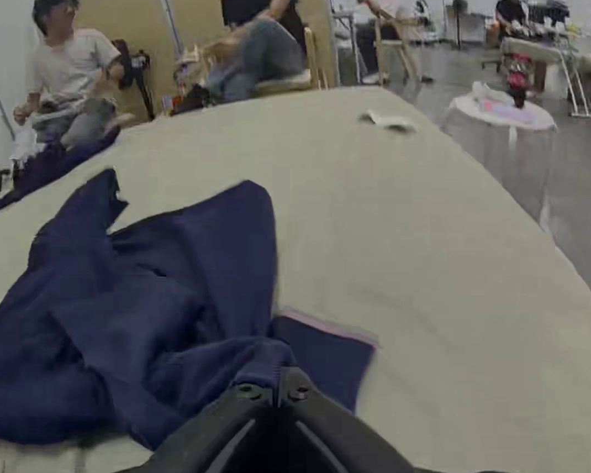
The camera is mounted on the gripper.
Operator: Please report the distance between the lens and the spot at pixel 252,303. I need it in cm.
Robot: 27.6
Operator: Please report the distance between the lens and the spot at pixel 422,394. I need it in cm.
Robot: 20.4
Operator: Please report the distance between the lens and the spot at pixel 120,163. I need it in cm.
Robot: 70.9
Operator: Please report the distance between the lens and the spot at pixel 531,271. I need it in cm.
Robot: 27.6
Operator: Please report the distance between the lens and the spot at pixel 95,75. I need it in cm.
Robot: 128.7
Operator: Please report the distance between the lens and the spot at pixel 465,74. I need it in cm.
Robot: 320.9
